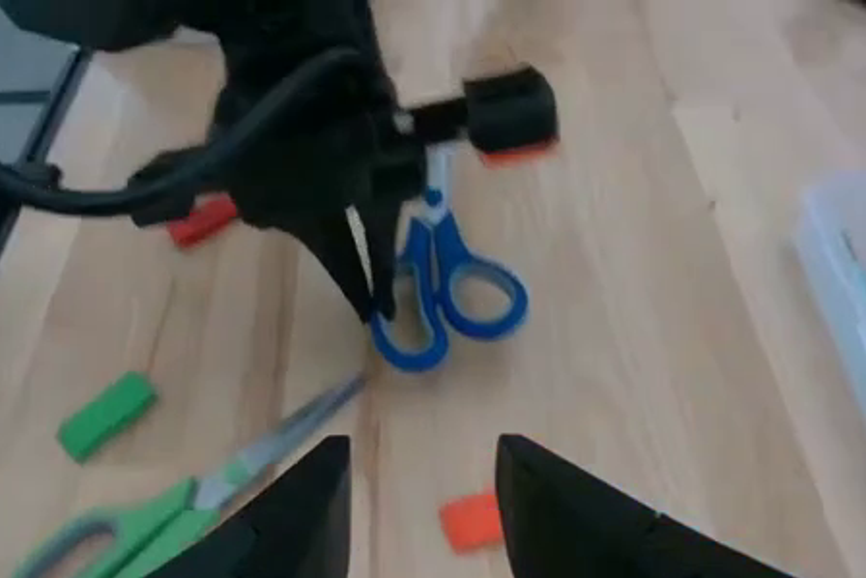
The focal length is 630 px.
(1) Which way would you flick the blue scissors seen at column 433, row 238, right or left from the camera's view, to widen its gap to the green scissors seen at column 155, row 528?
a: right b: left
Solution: a
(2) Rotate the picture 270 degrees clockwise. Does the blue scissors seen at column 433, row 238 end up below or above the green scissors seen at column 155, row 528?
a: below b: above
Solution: b
